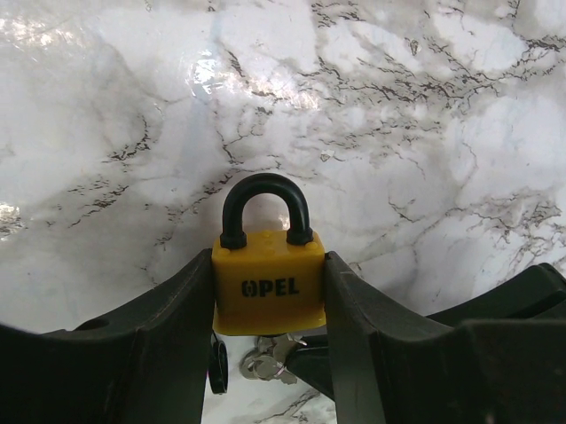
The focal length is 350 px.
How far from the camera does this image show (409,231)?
20.4 centimetres

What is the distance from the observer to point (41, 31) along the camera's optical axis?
10.7 centimetres

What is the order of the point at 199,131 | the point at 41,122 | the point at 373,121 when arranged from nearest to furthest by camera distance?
the point at 41,122 → the point at 199,131 → the point at 373,121

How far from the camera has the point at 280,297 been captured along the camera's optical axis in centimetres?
13.5

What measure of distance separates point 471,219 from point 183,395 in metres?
0.207

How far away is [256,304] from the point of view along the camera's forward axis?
13.5 centimetres

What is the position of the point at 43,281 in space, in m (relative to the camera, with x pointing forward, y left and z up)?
(0.127, 0.089, -0.026)

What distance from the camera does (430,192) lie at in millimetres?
203

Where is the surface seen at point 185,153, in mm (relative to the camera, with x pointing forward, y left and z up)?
(136, 38, 23)

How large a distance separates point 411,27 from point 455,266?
154 millimetres

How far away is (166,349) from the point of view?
0.080 metres

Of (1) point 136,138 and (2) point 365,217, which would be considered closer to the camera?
(1) point 136,138

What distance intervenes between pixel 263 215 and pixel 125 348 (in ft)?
0.338

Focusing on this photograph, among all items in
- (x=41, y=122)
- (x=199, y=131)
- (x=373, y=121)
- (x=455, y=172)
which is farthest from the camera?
(x=455, y=172)

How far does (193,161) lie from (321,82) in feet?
0.215

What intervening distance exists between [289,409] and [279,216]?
12.3cm

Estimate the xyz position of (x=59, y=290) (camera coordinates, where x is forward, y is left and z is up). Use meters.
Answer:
(0.131, 0.085, -0.030)

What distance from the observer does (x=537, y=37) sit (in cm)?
20.3

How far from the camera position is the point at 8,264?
0.121m

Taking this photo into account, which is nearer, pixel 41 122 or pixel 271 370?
pixel 41 122

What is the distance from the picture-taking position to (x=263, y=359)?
174 mm

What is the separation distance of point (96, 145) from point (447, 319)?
165 mm
